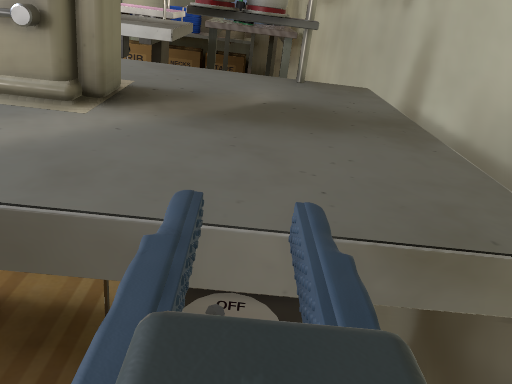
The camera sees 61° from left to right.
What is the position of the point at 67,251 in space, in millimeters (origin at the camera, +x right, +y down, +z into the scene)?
(-99, 31, 229)

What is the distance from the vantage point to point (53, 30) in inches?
15.73

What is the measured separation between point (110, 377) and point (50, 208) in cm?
16.7

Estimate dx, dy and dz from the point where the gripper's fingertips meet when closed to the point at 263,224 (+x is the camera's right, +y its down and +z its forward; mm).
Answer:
(7, 8, 66)

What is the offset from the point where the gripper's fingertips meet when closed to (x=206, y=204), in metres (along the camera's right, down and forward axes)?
(-0.025, -0.002, 0.080)

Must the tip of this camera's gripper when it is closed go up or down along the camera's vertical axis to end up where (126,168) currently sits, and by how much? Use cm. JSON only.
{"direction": "up", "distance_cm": 2.5}

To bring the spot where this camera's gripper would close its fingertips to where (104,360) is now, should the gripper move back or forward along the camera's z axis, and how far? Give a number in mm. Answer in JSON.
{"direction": "back", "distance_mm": 86}

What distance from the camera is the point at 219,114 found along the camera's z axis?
447 mm

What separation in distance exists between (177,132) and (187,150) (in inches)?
1.85

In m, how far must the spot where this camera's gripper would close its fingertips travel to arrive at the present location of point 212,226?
0.06

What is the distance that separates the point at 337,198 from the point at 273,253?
71 millimetres

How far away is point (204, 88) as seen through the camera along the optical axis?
1.860 ft

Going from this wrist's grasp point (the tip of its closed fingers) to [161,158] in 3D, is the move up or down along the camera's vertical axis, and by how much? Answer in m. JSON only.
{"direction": "up", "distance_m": 0.033}

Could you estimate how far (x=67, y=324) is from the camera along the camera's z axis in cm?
118.7

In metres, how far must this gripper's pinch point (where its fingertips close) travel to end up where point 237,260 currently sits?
0.07

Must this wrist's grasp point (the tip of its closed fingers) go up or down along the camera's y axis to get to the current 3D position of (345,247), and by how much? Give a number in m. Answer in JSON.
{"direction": "down", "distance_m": 0.020}

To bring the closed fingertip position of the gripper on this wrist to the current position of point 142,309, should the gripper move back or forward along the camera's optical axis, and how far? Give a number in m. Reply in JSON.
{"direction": "back", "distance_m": 0.072}

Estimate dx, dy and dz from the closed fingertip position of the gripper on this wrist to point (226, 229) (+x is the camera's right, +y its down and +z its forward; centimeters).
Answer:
(-1.2, 1.0, 5.8)

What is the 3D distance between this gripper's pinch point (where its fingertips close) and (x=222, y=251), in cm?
6.7

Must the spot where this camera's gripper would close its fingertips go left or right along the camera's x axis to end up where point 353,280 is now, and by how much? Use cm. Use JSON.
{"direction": "right", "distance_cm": 3.0}
